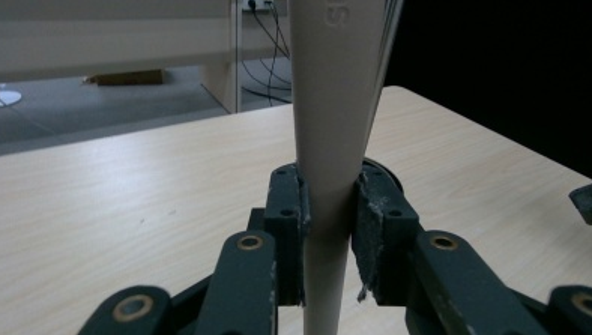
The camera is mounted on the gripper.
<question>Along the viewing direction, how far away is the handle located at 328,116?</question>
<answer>8.0 cm</answer>
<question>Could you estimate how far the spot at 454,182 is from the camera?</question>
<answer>49.3 cm</answer>
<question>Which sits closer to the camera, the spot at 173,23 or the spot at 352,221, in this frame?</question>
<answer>The spot at 352,221</answer>
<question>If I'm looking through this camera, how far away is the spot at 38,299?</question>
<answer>26.9 cm</answer>
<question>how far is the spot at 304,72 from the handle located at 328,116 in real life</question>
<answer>1.2 cm</answer>
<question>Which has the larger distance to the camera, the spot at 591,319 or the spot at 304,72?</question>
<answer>The spot at 304,72</answer>
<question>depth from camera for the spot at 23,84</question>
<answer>196.2 cm</answer>
